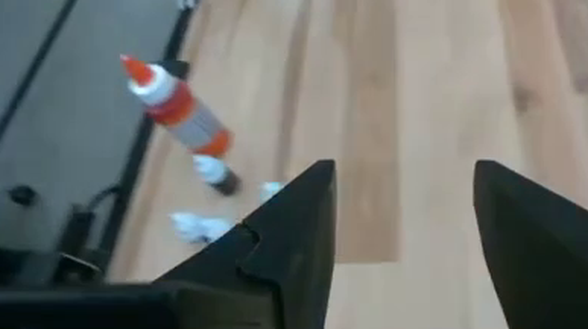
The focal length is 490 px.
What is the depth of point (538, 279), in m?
0.076
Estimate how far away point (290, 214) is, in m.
0.078
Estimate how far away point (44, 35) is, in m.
2.184
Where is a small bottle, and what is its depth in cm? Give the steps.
Position in the image: (180, 112)
Edges: (155, 122), (190, 91)
Size in pixels = sqrt((190 - 155)^2 + (122 - 91)^2) = 47 px
Actual size ≈ 3.5 cm
Distance from the camera = focal length * actual size / size in pixels = 490 * 3.5 / 47 = 36.5 cm
